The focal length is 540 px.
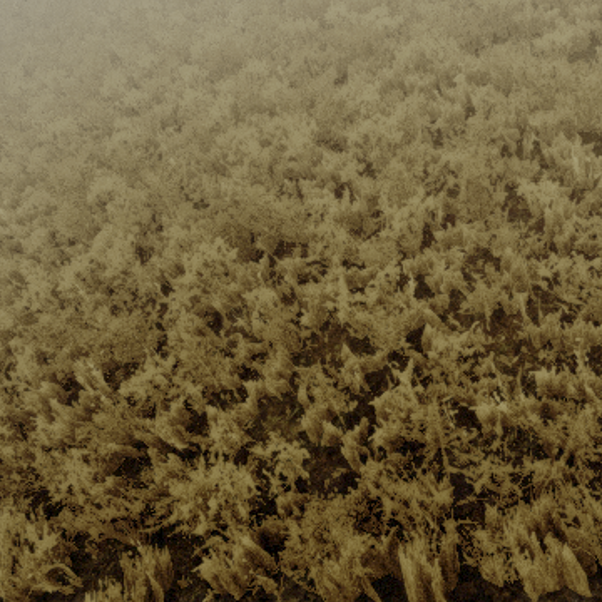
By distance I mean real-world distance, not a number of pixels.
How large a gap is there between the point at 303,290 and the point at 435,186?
2039 mm

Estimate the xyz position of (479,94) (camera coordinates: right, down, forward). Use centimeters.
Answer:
(214, -250, 609)

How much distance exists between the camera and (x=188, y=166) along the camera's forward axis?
7.44 metres

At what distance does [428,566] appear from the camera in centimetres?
341

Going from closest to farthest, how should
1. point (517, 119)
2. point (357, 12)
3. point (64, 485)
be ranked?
point (64, 485) < point (517, 119) < point (357, 12)

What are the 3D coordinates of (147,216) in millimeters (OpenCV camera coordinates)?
(-1919, -1106, 6753)

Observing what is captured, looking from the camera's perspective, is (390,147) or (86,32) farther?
(86,32)

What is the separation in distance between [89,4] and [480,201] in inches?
510

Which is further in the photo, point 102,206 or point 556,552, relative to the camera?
point 102,206

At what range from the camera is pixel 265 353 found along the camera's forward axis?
5.36 meters

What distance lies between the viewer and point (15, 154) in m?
9.29

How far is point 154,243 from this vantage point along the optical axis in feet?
21.9

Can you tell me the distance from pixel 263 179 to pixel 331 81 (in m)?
2.29

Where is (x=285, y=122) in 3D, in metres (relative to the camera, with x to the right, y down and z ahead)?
(-0.20, -2.33, 6.71)

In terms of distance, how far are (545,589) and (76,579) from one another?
11.4 ft

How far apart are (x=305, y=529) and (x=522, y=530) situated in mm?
1346

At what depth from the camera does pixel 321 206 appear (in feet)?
19.4

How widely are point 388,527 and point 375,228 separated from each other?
313 centimetres

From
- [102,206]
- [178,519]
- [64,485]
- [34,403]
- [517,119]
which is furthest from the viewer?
[102,206]

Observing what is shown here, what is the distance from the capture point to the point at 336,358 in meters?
4.55

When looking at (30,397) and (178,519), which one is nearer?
(178,519)

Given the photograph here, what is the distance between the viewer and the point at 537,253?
4914 millimetres

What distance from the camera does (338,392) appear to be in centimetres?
453
